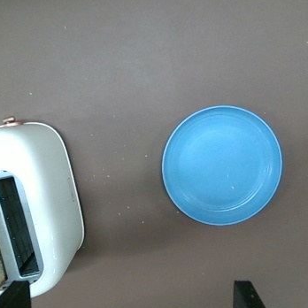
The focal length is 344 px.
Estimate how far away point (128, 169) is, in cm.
58.4
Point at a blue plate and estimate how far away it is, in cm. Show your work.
Location: (223, 164)
Edges: (179, 208), (265, 122)
Size in pixels = √((265 − 179)² + (208 − 122)²) = 122 px
True size ≈ 20.1 cm
Depth = focal length × true size ÷ size in pixels = 344 × 20.1 ÷ 122 = 56.7 cm
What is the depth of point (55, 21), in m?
0.549
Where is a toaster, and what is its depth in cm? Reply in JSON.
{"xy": [47, 182], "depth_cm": 43.9}
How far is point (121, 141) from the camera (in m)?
0.577
